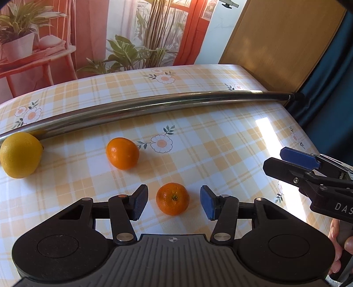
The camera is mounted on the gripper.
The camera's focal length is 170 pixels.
what depth is the long metal pole at [154, 105] at
Use cm. No need to be exact.
=> 23
What distance separates point [94, 198] from the camera, in cm? No need to be exact.
=> 17
Seen from the camera, which is farther off, point [296, 118] or the mandarin at [123, 153]?
=> point [296, 118]
From the camera's point of view, is point [146, 170] more than 10 cm away?
=> yep
40 cm: is the table at [220, 141] farther than that from the camera?
=> nope
Is point [141, 250] less than 2.5 cm from the camera?
=> nope
Say which is more distant from the camera: point [219, 141] or point [182, 87].
=> point [182, 87]
